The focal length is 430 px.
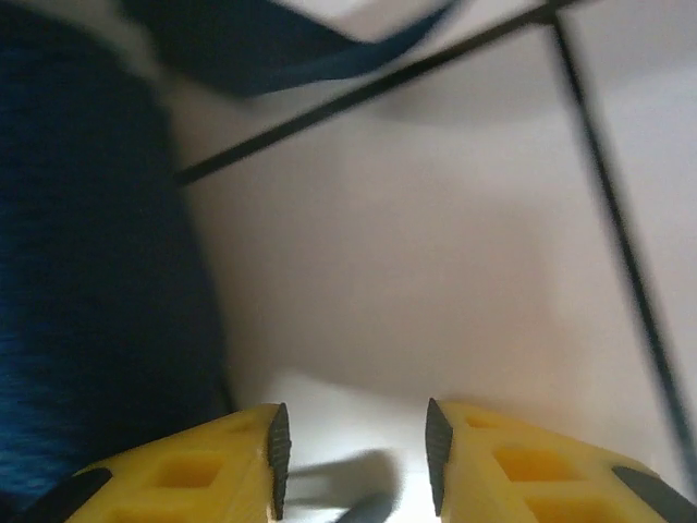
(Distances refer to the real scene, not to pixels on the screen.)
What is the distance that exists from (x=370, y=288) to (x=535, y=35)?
60 millimetres

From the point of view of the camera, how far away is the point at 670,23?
74 mm

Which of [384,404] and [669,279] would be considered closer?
[669,279]

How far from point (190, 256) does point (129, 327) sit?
2.5cm

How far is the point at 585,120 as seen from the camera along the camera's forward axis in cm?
8.0

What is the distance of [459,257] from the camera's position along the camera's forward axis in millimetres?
91

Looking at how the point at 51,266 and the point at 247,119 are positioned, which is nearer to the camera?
the point at 51,266

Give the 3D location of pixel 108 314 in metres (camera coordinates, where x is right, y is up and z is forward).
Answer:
(-0.043, -0.009, 0.077)

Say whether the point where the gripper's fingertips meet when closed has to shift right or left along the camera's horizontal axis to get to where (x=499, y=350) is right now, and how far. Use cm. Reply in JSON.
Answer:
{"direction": "right", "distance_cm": 3.0}

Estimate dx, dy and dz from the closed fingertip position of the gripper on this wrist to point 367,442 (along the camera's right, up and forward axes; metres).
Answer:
(0.003, -0.008, 0.010)

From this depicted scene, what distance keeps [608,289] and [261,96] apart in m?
0.086

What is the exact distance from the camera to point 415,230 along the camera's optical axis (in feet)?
0.307

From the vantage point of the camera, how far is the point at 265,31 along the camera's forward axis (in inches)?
3.96

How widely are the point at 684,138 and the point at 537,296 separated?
37 mm

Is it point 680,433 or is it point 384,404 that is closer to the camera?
point 680,433

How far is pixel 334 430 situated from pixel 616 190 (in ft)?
0.265

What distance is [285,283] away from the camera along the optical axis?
4.19 inches

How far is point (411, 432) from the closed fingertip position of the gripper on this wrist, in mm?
14

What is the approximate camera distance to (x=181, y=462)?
0.231ft

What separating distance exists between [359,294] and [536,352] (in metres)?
0.039

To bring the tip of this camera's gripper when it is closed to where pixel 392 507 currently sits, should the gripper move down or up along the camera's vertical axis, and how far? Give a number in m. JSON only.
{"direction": "down", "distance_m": 0.023}

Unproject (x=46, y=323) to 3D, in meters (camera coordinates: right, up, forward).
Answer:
(-0.049, -0.009, 0.069)

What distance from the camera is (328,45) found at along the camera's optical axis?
0.095 metres

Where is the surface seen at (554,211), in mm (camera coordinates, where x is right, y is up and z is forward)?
(40, 11, 83)

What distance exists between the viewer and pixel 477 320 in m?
0.091
